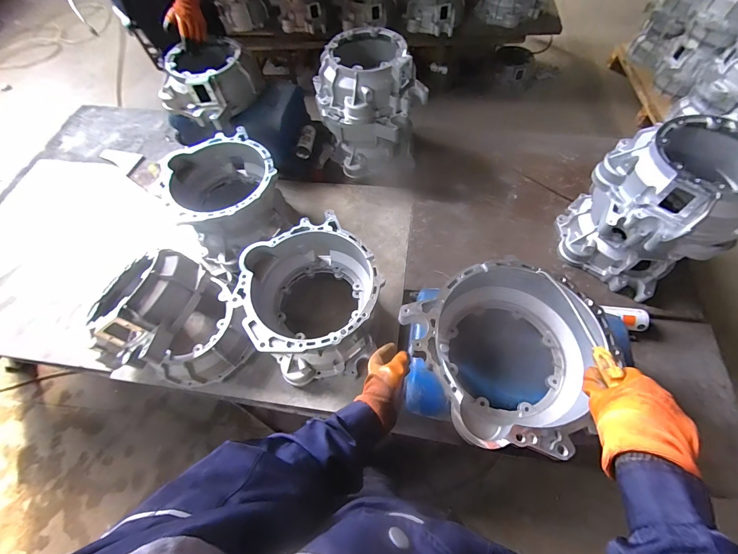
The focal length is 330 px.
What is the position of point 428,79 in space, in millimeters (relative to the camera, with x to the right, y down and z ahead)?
(433, -1433, 2414)

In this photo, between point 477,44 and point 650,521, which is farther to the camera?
point 477,44

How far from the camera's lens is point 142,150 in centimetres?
142.3

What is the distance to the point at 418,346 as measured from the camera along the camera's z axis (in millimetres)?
587

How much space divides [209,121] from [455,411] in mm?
1161

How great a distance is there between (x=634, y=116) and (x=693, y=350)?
1.907 meters

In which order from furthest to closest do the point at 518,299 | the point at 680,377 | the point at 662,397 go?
the point at 680,377 > the point at 518,299 > the point at 662,397

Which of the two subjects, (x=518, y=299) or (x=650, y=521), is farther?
(x=518, y=299)

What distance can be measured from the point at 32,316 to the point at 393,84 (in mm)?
1375

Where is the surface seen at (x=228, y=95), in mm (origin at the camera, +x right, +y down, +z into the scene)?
(-471, -611, 1116)

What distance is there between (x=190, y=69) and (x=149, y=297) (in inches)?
31.71

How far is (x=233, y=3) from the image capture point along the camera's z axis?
6.239ft

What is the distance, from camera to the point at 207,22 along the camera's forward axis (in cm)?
116.6

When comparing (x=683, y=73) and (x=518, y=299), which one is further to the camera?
(x=683, y=73)

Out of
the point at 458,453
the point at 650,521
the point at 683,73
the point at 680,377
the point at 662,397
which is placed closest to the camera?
the point at 650,521

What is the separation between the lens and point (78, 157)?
141.8cm

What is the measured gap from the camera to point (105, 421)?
1.308m

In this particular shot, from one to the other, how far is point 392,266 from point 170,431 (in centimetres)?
109.9

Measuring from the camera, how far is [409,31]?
1948mm

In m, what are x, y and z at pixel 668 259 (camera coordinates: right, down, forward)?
(0.827, -0.048, 0.917)

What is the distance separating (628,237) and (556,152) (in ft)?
2.161

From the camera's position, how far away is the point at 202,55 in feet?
3.810

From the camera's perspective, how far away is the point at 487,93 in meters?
2.379
